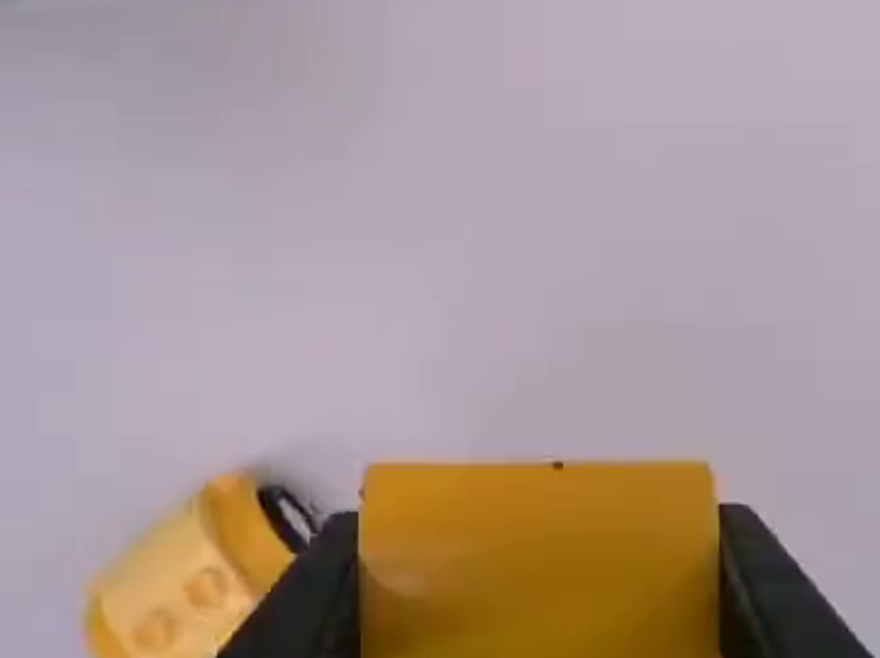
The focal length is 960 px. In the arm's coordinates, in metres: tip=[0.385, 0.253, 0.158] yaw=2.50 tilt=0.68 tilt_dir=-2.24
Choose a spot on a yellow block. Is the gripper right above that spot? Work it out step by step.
Yellow block: pixel (539, 595)
Going straight down, the gripper lands at: (553, 564)
Offset right in the image ≈ -0.002 m
Offset up in the image ≈ -0.001 m
Image right, in the arm's axes = (cos(yaw), sin(yaw)) = (cos(2.50), sin(2.50)) = (-0.801, 0.598)
Image up, in the arm's axes = (-sin(yaw), cos(yaw)) = (-0.598, -0.801)
Move = offset right × image right + offset up × image up = -0.002 × (-0.801, 0.598) + (-0.001) × (-0.598, -0.801) = (0.002, 0.000) m
Target = tip + move = (0.385, 0.253) + (0.002, 0.000) = (0.387, 0.253) m
Length of the move = √(0.002² + 0.000²) = 0.002 m
Lined up (within 0.02 m)? 0.002 < 0.02, so yes
